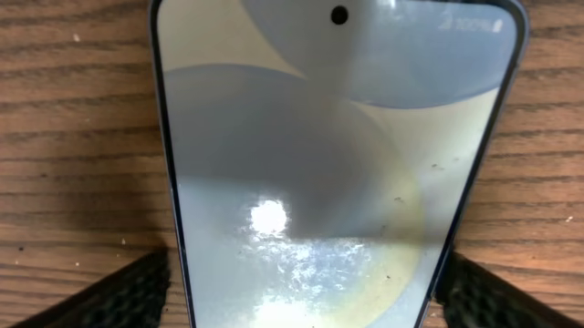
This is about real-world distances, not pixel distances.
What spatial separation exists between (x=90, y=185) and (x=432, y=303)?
0.10 metres

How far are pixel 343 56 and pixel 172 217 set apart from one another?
66mm

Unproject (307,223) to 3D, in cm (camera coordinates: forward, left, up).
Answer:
(8.0, -0.4, -1.6)

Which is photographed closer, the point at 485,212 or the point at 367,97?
the point at 367,97

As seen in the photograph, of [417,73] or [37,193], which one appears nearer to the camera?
[417,73]

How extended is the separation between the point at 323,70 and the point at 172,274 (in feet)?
0.22

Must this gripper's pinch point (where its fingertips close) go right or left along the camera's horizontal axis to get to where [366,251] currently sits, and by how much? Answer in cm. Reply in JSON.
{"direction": "right", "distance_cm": 2.2}

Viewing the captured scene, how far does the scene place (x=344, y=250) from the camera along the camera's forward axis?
0.08 m

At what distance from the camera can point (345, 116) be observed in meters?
0.07

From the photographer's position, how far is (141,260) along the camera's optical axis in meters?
0.09

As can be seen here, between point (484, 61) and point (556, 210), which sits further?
point (556, 210)

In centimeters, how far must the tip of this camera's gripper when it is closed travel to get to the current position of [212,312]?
2.9

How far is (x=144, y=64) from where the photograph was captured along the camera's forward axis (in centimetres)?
6.9

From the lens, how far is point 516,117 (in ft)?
0.24

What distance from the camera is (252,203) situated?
7.8 cm

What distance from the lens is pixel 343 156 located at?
0.233ft

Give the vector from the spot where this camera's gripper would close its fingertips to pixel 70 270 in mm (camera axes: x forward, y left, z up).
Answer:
(2, 72, -1)

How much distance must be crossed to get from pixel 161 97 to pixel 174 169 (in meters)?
0.02

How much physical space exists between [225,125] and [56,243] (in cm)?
7.2

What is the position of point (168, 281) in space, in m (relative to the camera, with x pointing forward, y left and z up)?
(0.079, 0.033, -0.031)

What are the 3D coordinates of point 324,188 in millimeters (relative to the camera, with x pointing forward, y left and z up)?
(75, -8, -6)

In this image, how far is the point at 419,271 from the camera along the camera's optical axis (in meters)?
0.09

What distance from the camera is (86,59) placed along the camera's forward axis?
69mm

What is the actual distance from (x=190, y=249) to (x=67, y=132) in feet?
0.15
